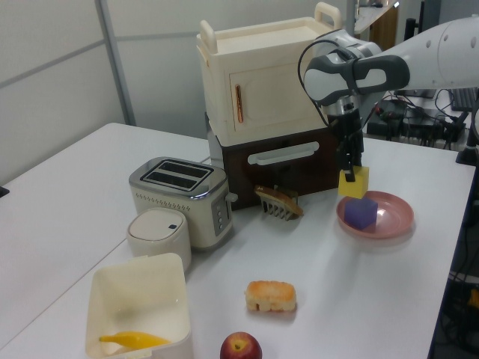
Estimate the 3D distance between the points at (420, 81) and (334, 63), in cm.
18.5
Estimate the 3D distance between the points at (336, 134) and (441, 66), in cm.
38.7
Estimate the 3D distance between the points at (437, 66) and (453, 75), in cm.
2.9
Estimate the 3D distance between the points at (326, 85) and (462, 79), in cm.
26.4
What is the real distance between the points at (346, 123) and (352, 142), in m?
0.05
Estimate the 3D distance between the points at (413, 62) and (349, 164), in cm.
37.2
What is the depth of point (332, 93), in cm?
90.8
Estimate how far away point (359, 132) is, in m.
1.16
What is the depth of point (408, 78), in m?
0.77
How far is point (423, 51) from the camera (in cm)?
74.3
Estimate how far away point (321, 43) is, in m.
1.01
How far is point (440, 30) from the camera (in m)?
0.73
